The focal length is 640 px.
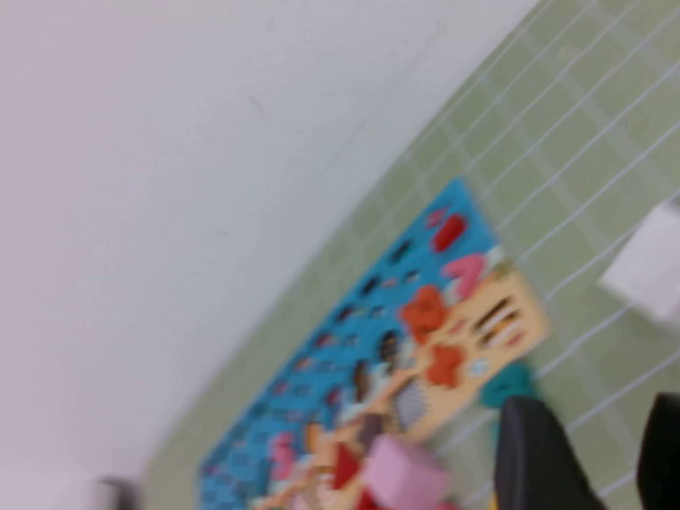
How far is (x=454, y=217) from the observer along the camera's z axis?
48.1 cm

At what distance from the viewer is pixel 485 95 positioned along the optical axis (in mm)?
530

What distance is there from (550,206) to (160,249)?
1.247 ft

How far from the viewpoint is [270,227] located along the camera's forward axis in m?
0.639

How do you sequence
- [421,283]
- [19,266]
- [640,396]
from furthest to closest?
[19,266] > [421,283] > [640,396]

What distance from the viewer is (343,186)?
617 mm

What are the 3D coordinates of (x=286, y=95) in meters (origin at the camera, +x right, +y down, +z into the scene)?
(-0.039, -0.144, 0.550)

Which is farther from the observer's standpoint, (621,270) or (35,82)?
(35,82)

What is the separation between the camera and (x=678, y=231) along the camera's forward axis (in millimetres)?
327

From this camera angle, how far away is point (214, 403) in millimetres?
716

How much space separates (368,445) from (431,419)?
0.189 feet

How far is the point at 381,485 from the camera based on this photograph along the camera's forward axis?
418mm

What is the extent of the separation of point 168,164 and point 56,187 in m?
0.102

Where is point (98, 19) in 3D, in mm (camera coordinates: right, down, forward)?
(-177, -185, 491)

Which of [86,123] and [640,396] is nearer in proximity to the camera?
[640,396]

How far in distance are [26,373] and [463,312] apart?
52.5 centimetres

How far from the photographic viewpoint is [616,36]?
439 mm

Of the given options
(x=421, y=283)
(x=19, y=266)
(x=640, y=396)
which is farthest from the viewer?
(x=19, y=266)

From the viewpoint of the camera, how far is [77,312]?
0.677 metres

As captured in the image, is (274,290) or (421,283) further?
(274,290)

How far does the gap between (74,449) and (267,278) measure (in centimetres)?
37.2

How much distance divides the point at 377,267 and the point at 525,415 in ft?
1.477

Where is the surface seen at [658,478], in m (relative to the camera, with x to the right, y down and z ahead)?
(0.055, 0.036, 0.109)
